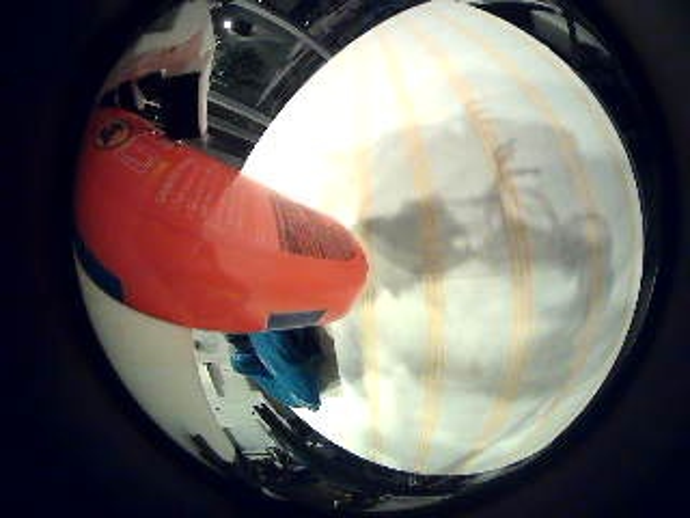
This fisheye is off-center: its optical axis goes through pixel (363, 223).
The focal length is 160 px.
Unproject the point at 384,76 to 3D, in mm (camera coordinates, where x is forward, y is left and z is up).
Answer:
(217, -30, 221)

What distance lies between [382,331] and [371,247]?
8.3cm

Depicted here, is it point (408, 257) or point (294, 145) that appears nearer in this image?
point (408, 257)

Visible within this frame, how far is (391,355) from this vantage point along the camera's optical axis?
0.120 meters

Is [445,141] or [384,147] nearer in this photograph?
[445,141]

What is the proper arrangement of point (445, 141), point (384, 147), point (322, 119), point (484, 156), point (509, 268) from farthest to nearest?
1. point (322, 119)
2. point (384, 147)
3. point (445, 141)
4. point (484, 156)
5. point (509, 268)

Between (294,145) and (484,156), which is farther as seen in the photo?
(294,145)

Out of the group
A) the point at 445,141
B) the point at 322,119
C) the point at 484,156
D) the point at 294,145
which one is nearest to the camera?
the point at 484,156

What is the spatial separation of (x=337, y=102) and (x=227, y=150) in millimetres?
3766

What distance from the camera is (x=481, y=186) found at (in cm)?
11.3

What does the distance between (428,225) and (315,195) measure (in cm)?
16.8

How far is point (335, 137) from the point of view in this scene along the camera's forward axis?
245 millimetres

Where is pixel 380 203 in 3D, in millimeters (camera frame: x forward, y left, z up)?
(166, -14, 8)

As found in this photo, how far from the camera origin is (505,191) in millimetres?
101

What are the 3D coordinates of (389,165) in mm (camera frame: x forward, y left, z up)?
(171, -24, 51)

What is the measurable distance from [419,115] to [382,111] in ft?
0.192

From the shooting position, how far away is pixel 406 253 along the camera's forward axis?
0.138m

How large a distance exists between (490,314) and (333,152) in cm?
26.4

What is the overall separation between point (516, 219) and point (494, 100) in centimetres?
12.1

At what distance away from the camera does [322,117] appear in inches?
11.52

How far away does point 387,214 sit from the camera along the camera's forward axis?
6.25 inches

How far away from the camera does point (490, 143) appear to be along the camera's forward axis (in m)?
0.114

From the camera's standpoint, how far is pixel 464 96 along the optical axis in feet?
0.442
